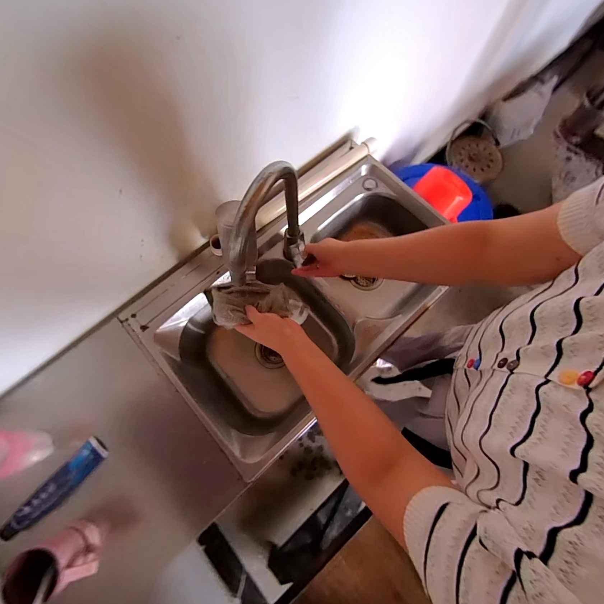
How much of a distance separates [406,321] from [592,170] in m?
1.090

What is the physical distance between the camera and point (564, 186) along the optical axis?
1120 millimetres

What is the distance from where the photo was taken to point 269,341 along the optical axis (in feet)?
1.449

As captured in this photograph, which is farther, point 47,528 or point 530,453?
point 47,528

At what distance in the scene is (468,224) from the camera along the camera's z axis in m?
0.398

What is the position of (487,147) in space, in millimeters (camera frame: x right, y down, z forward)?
(973, -811, 1477)

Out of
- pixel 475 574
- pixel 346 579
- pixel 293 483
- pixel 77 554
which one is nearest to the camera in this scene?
pixel 475 574

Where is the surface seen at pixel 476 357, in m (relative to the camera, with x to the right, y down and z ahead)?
(0.213, 0.068, 0.343)

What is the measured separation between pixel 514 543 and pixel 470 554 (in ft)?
0.155

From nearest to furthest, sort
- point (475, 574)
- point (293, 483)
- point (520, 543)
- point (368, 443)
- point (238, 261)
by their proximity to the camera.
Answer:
point (520, 543) → point (475, 574) → point (368, 443) → point (238, 261) → point (293, 483)

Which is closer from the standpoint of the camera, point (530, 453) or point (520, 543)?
point (520, 543)

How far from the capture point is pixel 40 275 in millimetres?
592

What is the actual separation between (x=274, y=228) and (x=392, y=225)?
37.2 centimetres

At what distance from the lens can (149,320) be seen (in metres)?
0.660

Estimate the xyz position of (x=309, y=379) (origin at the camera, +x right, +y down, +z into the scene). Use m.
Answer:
(0.011, 0.111, 0.402)

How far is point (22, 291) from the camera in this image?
585 mm

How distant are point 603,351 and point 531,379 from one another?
5.5 centimetres

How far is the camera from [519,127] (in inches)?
59.25

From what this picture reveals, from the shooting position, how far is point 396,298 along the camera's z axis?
2.631 ft

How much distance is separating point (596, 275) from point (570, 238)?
50 mm

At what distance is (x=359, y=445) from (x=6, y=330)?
2.457 feet

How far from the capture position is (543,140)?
1.678 meters

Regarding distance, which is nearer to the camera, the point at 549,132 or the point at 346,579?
the point at 346,579
